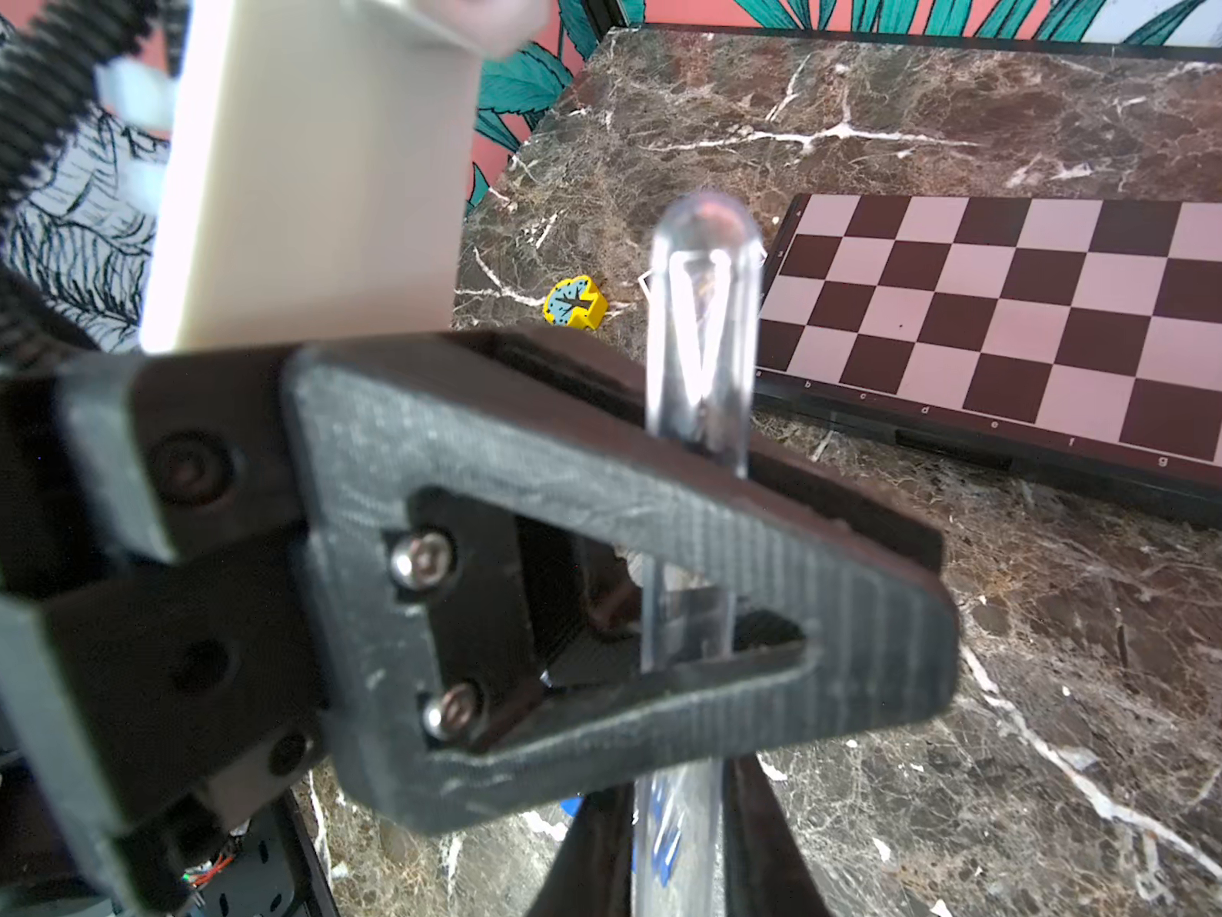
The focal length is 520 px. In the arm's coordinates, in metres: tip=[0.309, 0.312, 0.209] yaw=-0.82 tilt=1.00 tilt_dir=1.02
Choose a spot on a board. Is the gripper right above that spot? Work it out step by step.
Board: at (1073, 335)
Going straight down, the gripper lands at: (671, 769)
Offset right in the image ≈ 0.149 m
Offset up in the image ≈ 0.177 m
Image right, in the arm's axes = (cos(yaw), sin(yaw)) = (cos(-0.82), sin(-0.82)) = (0.682, -0.731)
Image up, in the arm's axes = (-sin(yaw), cos(yaw)) = (0.731, 0.682)
Move = offset right × image right + offset up × image up = 0.149 × (0.682, -0.731) + 0.177 × (0.731, 0.682) = (0.231, 0.012) m
New position = tip + move = (0.309, 0.312) + (0.231, 0.012) = (0.540, 0.324) m
Length of the move = √(0.231² + 0.012²) = 0.231 m
Lined up (within 0.02 m)? 0.231 ≥ 0.02, so no
